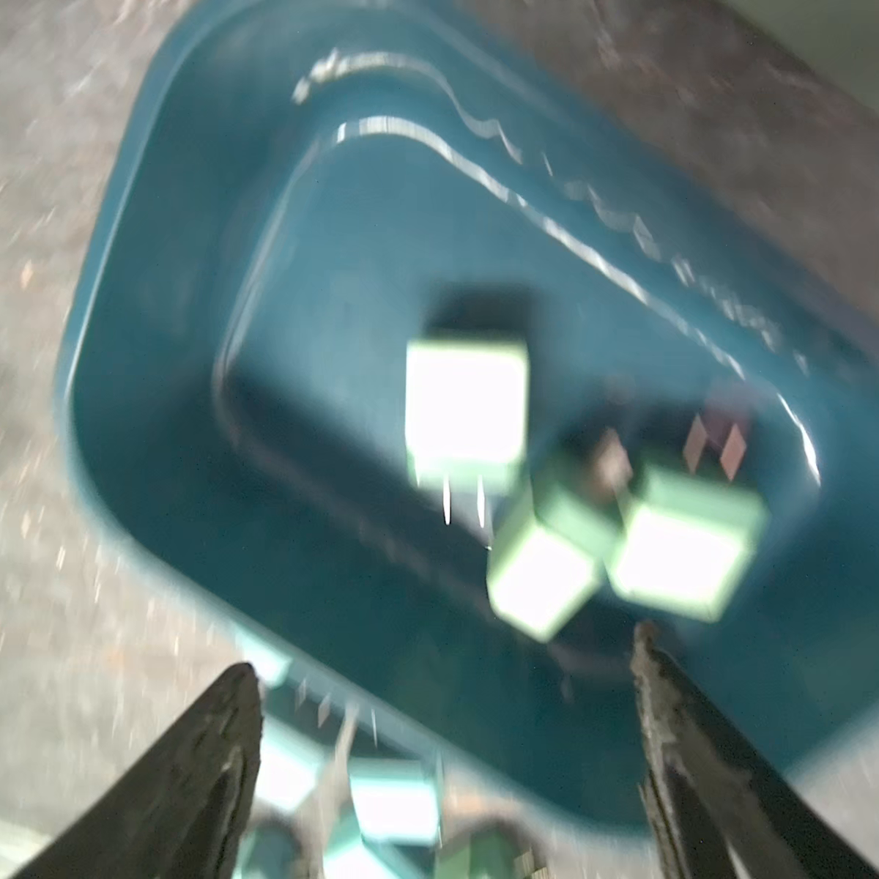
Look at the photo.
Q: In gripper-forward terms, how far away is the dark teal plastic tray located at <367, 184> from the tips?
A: 0.130 meters.
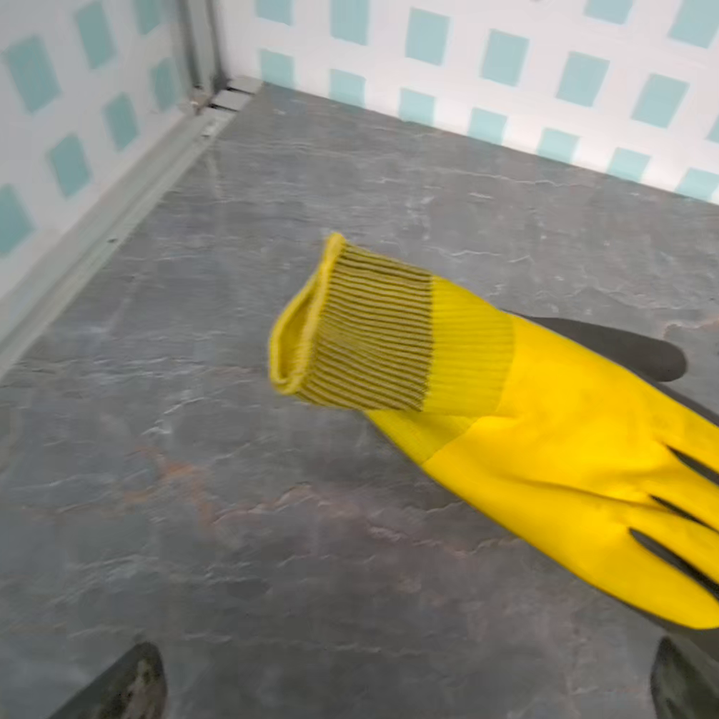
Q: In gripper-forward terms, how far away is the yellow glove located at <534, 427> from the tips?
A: 0.108 meters.
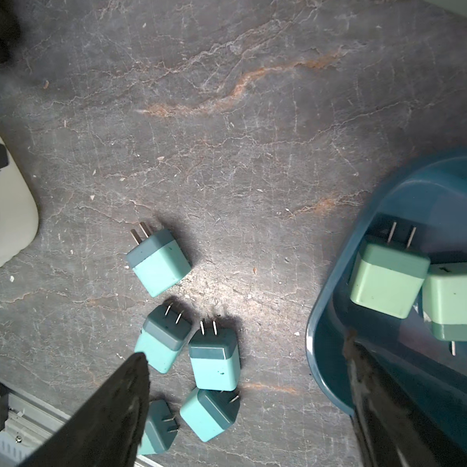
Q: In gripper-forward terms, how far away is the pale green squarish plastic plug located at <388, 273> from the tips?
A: 0.087 meters.
